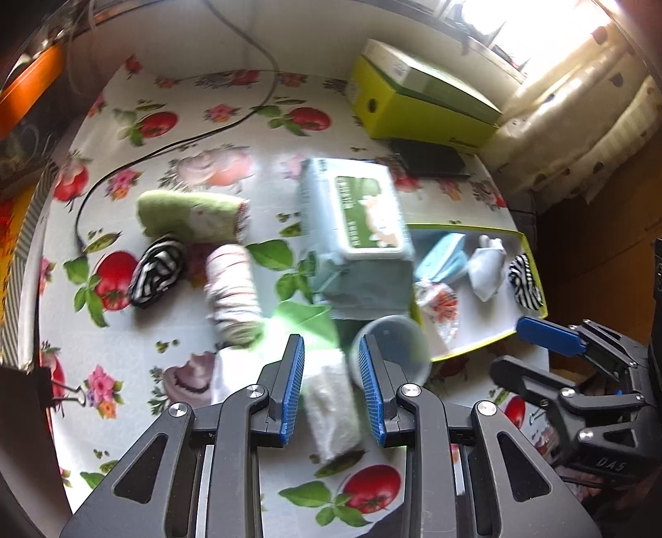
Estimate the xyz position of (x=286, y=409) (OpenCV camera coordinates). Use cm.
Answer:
(-1.4, 4.3, 7.5)

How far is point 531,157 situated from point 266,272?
2.026ft

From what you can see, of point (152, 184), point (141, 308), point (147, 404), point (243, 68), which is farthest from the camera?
point (243, 68)

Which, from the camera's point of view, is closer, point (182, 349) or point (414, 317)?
point (182, 349)

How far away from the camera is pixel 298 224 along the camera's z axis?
0.275 m

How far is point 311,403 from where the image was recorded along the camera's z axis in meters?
0.180

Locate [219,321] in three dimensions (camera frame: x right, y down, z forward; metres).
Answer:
(-0.087, 0.035, 0.187)

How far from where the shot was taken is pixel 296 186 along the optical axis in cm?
29.2

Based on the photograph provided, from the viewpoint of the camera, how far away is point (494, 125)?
1.176 feet

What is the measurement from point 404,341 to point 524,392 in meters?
0.118

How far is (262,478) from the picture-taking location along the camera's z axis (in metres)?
0.181

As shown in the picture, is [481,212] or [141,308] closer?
[141,308]

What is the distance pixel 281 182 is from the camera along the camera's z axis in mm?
289

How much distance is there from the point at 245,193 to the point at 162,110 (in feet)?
0.816

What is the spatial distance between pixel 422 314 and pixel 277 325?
5.58 inches

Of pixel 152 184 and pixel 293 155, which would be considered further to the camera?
pixel 293 155

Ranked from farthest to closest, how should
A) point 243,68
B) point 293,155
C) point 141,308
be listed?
point 243,68 > point 293,155 > point 141,308

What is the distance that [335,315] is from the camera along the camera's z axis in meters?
0.222

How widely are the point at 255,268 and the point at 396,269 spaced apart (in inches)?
5.36

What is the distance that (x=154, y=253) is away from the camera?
0.195 meters

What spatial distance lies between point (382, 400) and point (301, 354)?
0.157ft

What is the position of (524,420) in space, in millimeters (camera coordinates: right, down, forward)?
(317, 231, 271)

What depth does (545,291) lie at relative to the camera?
2.435 ft
